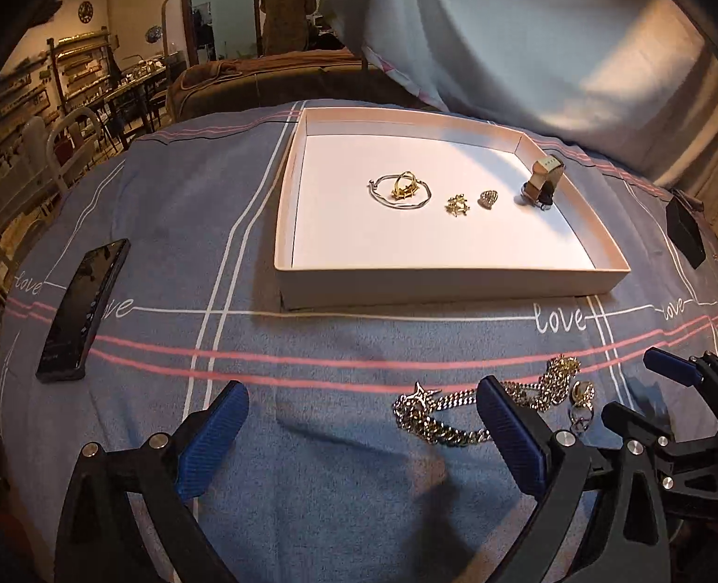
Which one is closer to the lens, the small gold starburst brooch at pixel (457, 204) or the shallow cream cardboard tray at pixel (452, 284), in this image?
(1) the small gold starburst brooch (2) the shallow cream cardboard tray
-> 2
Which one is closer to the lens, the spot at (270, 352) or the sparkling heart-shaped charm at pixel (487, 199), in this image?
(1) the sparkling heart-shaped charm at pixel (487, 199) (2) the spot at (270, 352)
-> 2
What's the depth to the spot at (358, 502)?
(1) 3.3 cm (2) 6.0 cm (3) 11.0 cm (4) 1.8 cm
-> 3
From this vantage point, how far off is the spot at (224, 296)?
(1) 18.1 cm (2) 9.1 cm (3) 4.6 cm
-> 1
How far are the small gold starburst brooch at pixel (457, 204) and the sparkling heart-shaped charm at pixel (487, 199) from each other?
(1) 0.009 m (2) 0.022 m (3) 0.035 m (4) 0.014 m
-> 3
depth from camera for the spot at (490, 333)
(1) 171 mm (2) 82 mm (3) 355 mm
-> 1
